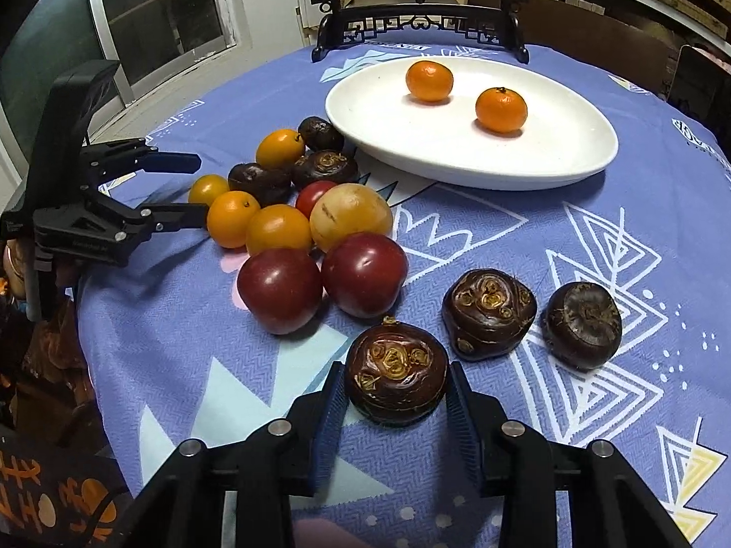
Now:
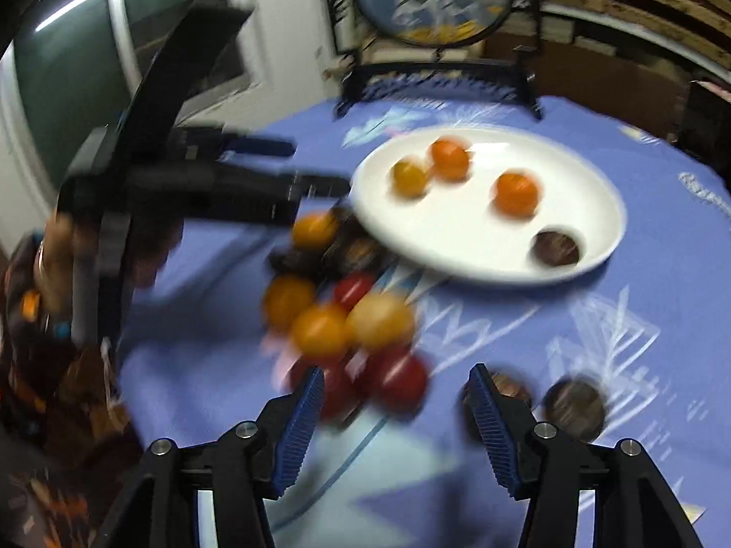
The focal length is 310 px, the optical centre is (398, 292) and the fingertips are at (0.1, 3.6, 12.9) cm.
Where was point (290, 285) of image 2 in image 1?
[249, 195]
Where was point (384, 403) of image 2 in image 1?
[352, 302]
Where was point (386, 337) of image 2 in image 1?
[356, 226]
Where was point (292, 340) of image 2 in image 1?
[249, 242]
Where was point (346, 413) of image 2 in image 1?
[307, 317]
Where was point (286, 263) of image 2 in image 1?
[246, 177]
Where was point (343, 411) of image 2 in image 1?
[303, 314]
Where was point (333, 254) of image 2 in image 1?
[301, 166]
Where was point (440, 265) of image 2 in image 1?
[419, 168]
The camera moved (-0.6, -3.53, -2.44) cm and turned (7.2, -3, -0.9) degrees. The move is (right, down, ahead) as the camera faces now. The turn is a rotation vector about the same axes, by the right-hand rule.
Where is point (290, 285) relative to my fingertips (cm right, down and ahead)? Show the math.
Match in image 1: (249, 195)
Lens distortion: too large to triangulate
Estimated depth ≈ 20.0 cm
Right of the camera ≈ -7.3 cm
Down from the camera ≈ -0.4 cm
Offset = (right, down, depth) - fingertips = (-7.3, -0.4, 20.0) - (0.1, 3.6, 12.9) = (-7.4, -4.0, 7.1) cm
If I closed now, would that point be between the fingertips? no
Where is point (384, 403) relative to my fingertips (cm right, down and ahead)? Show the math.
Match in image 1: (352, 302)
Lens distortion: too large to triangulate
Estimated depth ≈ 15.3 cm
Right of the camera ≈ -0.7 cm
Down from the camera ≈ 5.8 cm
Offset = (right, down, depth) - fingertips = (-0.7, 5.8, 15.3) - (0.1, 3.6, 12.9) = (-0.8, 2.2, 2.4) cm
If I closed now, would that point be between the fingertips? no
